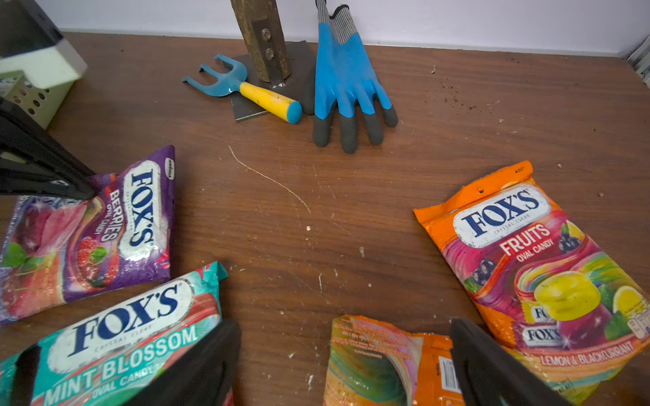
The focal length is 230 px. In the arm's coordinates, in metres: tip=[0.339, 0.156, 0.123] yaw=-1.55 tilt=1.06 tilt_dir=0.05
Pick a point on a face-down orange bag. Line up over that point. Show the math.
Face-down orange bag: pixel (380, 362)
Where the gripper would land: (341, 350)
Gap right in the picture ~ 0.028 m
Gap up in the picture ~ -0.007 m
Picture right, in the arm's axes = (cos(yaw), sin(yaw)) = (cos(-1.55), sin(-1.55)) = (0.021, -1.000)
Picture up, in the arm's axes = (-sin(yaw), cos(yaw)) = (1.000, 0.021)
Move = gap right * picture right + gap up * picture up = 0.028 * (0.021, -1.000) + (-0.007) * (1.000, 0.021) = (-0.006, -0.028) m
Target = tip + move = (0.339, 0.156) + (-0.006, -0.028) = (0.333, 0.128) m
Length of the move = sqrt((-0.006)**2 + (-0.028)**2) = 0.029 m
Lined up to begin with (within 0.02 m)? 0.029 >= 0.02, so no
